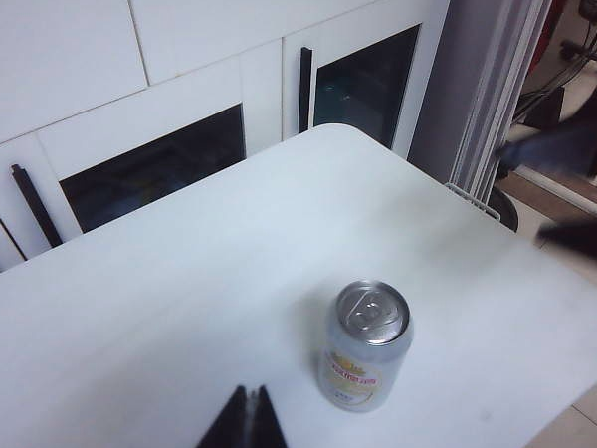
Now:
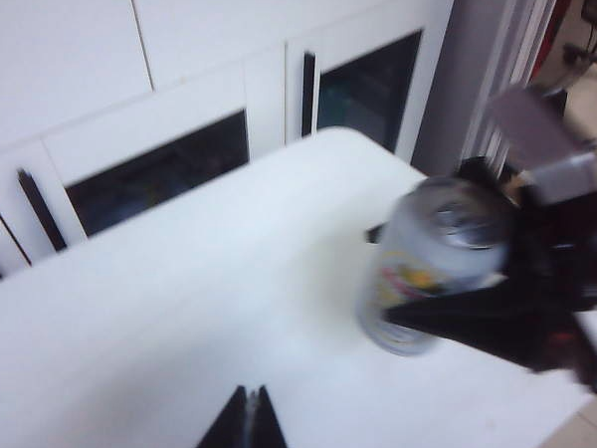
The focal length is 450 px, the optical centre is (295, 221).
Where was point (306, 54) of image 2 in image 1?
[303, 48]
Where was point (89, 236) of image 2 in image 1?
[83, 230]
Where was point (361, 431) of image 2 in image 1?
[353, 428]
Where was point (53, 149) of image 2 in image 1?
[47, 144]
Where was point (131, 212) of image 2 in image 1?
[126, 207]
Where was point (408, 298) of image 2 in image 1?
moved
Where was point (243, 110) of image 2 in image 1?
[239, 104]
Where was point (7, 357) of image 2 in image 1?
[1, 352]
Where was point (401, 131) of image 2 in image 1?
[398, 125]
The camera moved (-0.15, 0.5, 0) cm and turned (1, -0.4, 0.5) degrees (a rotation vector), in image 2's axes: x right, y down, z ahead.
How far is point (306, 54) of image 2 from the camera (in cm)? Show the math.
Same point in image 1: (303, 48)
Lens distortion: small
With the camera's turn undone = (303, 48) rotated by (-1, 0.4, -0.5) degrees = (305, 57)
Disparity in y = 57 - 54 = 3 px, too small to triangulate
Depth ~ 65.6 cm
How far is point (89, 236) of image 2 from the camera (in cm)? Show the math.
Same point in image 1: (83, 230)
Lens distortion: small
With the camera's turn undone = (83, 230) rotated by (-1, 0.4, -0.5) degrees = (87, 240)
Disparity in y = 240 - 236 = 4 px, too small to triangulate
Depth ~ 58.9 cm
